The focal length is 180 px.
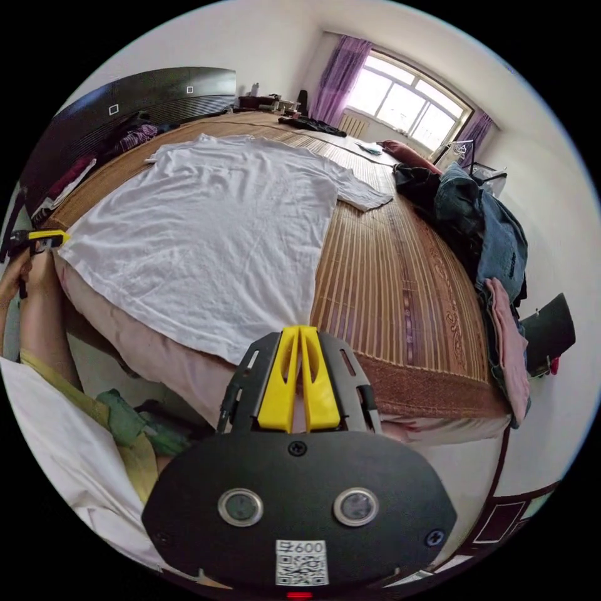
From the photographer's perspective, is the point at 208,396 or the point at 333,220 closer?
the point at 208,396

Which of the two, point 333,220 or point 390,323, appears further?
point 333,220

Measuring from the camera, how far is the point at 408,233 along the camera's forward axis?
1.405ft

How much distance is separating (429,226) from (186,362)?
759 millimetres

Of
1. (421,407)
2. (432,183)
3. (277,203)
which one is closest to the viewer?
(421,407)

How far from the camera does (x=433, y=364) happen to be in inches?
9.30

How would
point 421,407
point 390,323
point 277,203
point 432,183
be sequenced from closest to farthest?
point 421,407
point 390,323
point 277,203
point 432,183

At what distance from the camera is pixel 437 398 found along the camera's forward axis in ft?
0.676

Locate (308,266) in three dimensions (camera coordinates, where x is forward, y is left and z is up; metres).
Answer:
(0.294, -0.013, 0.069)

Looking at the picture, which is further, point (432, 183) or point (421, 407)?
point (432, 183)

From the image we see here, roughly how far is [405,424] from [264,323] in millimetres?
278

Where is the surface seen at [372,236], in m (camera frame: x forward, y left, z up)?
(0.391, -0.176, 0.173)

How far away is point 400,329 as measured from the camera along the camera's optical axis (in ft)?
0.898

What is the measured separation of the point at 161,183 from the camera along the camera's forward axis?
1.046 ft

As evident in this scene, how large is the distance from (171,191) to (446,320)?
689 millimetres

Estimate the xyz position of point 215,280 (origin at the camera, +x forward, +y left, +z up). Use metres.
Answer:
(0.247, 0.129, 0.041)

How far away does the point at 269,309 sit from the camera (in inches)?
9.64

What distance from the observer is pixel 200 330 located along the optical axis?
212 mm

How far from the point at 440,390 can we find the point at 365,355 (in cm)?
14.9

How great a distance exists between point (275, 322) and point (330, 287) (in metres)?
0.109

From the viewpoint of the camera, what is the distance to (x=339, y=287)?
288 mm

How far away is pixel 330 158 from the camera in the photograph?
0.632m

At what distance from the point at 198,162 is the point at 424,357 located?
78.1 cm
